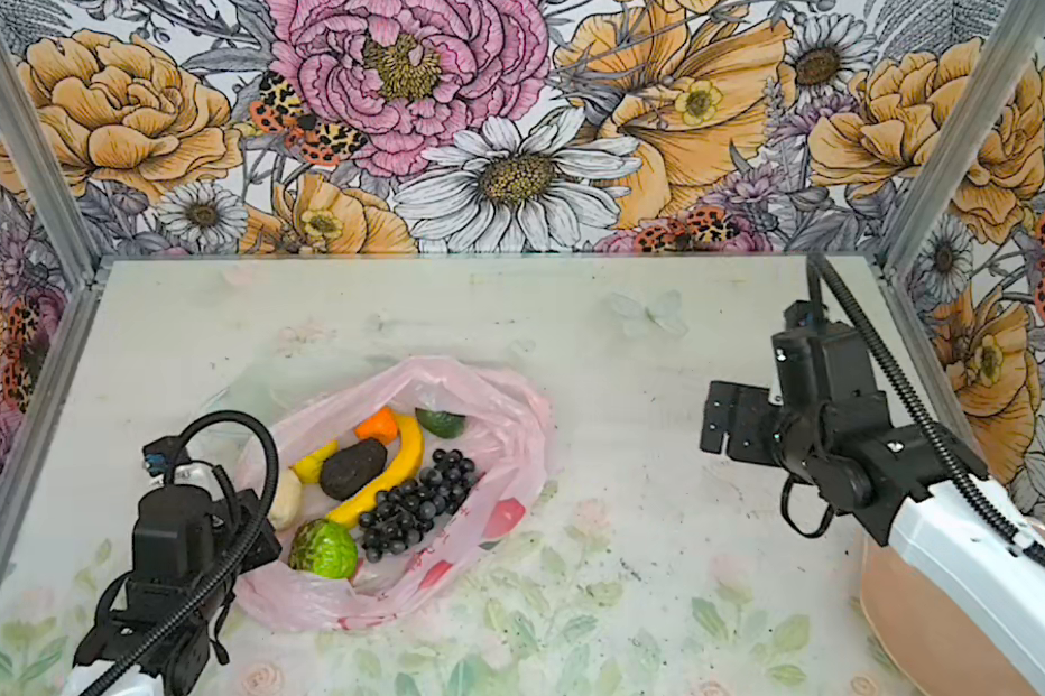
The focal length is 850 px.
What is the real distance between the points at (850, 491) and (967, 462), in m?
0.07
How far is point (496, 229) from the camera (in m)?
1.25
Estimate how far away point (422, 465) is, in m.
1.02
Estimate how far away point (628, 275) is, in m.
1.28
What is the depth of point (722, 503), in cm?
99.6
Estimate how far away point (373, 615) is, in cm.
84.6
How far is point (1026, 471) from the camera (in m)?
1.01
